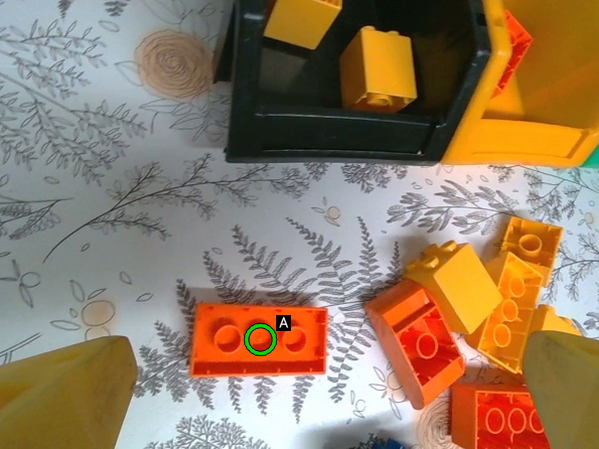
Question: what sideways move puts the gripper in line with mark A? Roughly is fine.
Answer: 3 cm left

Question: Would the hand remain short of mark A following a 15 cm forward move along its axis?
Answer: no

